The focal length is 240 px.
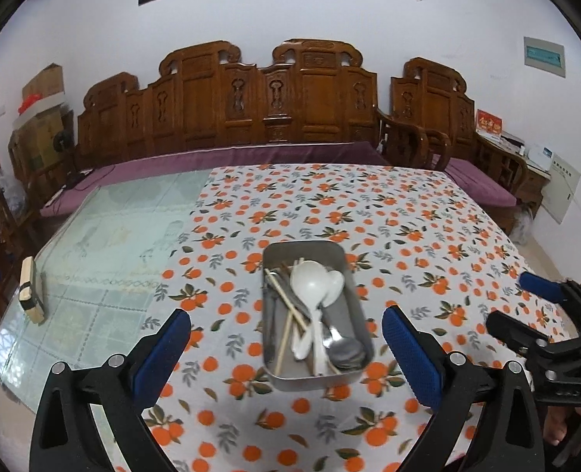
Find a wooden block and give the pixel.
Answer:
(31, 293)

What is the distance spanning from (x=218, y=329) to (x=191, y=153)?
1192 mm

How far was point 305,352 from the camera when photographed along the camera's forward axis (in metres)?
0.258

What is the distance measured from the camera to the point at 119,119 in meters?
1.161

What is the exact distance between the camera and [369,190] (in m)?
0.618

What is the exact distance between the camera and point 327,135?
128.8cm

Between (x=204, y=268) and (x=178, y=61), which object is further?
(x=178, y=61)

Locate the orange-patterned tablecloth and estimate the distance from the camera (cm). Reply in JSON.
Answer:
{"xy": [403, 227], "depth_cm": 48.9}

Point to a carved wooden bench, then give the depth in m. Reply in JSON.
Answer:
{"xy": [248, 107], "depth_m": 1.214}

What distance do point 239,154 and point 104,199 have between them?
0.704m

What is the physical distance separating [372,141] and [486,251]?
1.057 m

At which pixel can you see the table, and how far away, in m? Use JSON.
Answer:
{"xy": [113, 231], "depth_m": 0.490}

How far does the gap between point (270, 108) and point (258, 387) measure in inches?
52.69

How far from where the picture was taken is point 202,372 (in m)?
0.250

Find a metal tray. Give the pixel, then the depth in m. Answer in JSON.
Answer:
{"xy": [330, 253], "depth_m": 0.374}

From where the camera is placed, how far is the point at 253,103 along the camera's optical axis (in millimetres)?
1205

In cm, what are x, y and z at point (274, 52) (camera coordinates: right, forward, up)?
(-8.7, 106.6, 105.5)

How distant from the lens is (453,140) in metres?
1.264

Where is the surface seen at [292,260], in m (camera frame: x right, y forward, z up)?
(0.003, 0.379, -0.039)

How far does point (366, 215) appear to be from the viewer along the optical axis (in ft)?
1.719

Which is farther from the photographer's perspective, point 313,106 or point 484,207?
point 313,106
